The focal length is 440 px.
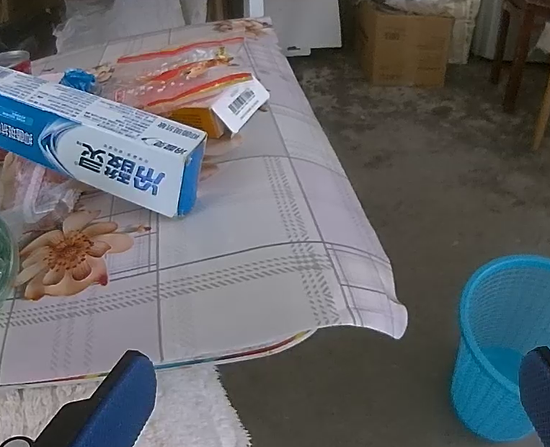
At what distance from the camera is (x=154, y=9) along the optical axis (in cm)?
133.2

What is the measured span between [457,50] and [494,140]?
59.6 cm

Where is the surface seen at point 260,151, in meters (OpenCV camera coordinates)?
(-0.012, -0.057, 0.346)

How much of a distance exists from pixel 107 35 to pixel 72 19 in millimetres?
154

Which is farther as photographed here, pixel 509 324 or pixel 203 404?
pixel 509 324

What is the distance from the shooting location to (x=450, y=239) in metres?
0.921

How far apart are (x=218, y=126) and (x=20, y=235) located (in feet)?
0.588

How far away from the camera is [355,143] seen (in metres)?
1.225

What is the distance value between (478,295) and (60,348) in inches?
21.80

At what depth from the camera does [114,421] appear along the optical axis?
0.087 m

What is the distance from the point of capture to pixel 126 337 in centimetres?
22.4

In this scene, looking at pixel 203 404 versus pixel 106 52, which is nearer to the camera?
pixel 203 404

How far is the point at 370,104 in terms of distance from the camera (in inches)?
55.52

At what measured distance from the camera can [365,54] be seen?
1.548m

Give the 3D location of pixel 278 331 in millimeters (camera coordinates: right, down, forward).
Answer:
(1, 54, 221)

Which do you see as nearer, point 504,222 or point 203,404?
point 203,404

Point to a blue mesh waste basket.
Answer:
(541, 337)

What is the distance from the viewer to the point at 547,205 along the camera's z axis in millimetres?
988
